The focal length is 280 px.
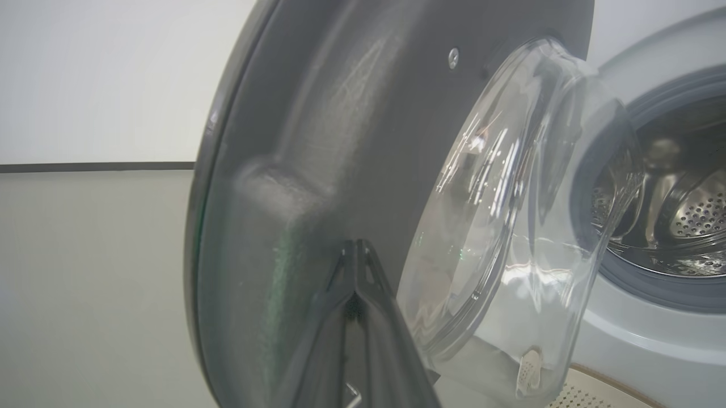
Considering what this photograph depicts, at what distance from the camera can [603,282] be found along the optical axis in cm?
42.8

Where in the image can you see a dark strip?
(96,166)

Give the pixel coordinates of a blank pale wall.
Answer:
(85, 73)

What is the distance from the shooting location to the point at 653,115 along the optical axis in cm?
31.8

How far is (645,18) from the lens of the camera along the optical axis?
297 mm

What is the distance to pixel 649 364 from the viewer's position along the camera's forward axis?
0.407m

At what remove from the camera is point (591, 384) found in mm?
442

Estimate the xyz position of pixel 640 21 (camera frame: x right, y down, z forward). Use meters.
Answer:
(0.321, -0.199, 0.300)

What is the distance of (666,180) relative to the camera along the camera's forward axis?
347 millimetres

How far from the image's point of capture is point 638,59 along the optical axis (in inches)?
12.31

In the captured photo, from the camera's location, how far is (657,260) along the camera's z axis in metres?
0.379
